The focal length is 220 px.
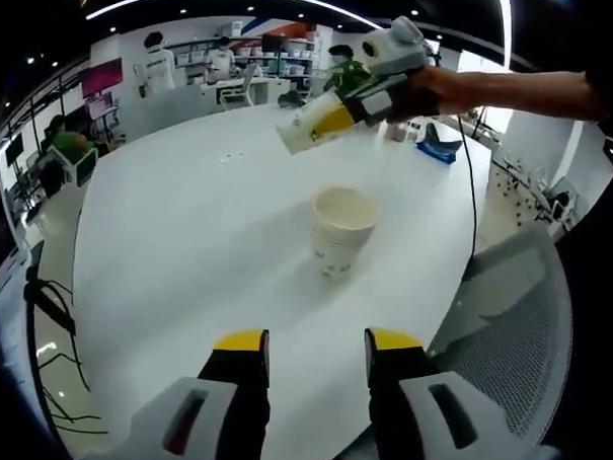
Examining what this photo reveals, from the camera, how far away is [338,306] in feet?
0.875

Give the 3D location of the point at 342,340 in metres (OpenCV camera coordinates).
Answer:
(0.043, 0.134, 0.233)

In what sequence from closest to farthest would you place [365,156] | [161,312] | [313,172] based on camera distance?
1. [161,312]
2. [313,172]
3. [365,156]

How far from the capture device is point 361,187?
1.551ft

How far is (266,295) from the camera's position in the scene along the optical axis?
0.271m

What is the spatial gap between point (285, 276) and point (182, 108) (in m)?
1.008

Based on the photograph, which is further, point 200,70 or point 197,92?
point 200,70

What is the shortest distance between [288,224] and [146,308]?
0.272 metres

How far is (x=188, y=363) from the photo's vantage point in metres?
0.190

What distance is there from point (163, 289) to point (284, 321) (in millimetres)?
184

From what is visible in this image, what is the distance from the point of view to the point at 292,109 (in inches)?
38.51

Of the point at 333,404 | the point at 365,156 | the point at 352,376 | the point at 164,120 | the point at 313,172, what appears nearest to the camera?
the point at 333,404

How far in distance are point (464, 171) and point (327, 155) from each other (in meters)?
0.576

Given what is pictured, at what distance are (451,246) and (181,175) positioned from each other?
642mm

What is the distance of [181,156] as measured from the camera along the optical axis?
0.547 meters

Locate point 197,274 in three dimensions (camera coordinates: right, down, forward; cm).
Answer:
(-16.1, 6.4, 28.1)

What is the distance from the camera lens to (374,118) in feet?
0.727

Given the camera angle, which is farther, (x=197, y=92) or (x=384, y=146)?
(x=197, y=92)

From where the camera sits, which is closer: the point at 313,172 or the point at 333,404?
the point at 333,404

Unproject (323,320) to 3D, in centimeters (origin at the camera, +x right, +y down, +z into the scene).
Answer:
(2.1, 11.3, 25.1)

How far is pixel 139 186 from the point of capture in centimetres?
43.0

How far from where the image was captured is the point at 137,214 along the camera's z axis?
358mm

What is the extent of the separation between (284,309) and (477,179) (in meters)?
0.851
